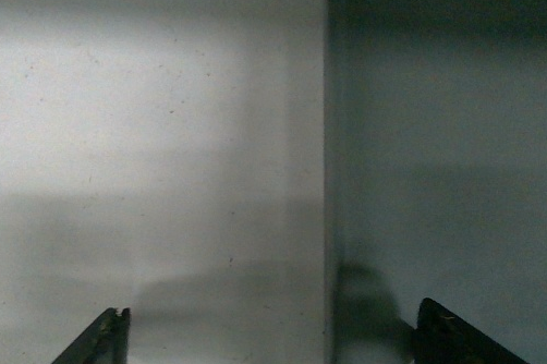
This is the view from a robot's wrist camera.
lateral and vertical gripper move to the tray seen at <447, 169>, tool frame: Right by 1.8 inches, up by 1.0 inches.
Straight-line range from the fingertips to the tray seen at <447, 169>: 2.3 inches.
